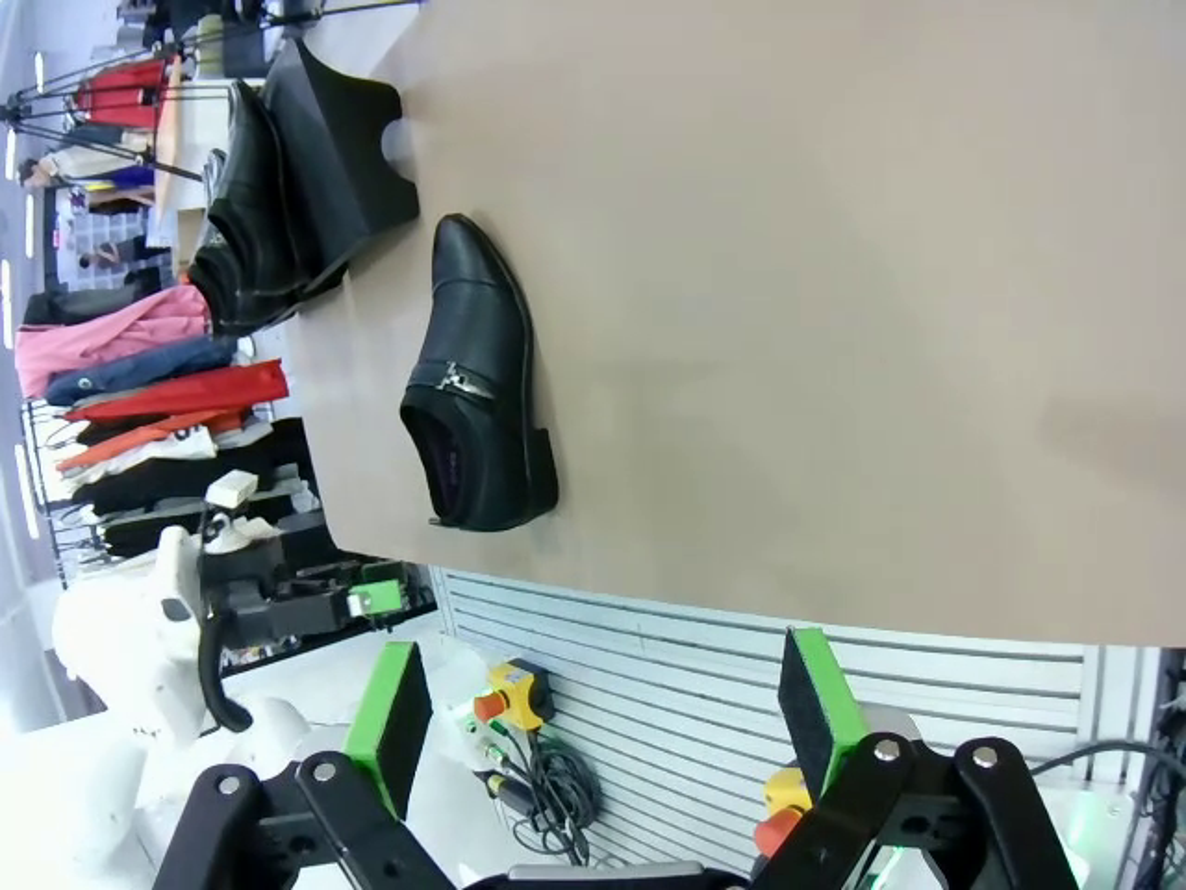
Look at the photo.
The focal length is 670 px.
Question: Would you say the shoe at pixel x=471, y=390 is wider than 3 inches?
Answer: Yes.

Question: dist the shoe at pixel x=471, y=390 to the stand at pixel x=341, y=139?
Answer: It's about 12.3 inches.

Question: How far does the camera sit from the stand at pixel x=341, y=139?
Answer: Maybe 23.0 inches.

